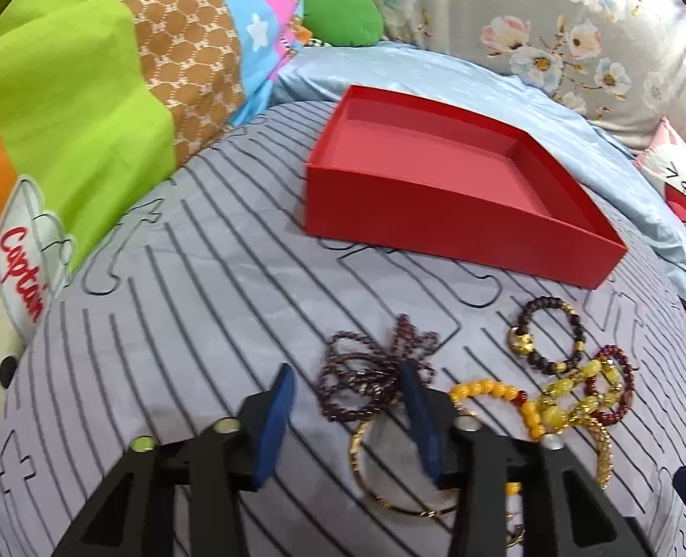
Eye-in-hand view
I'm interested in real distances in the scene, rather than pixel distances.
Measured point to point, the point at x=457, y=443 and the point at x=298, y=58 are 629 millimetres apart.
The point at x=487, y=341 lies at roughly 146 millimetres from the camera.
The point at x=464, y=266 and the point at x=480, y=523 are 160 millimetres apart.
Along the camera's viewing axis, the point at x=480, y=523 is 39 millimetres out.
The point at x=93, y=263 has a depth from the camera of 149 millimetres.
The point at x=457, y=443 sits 69 millimetres from the camera.
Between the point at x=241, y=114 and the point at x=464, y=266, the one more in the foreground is the point at x=464, y=266.
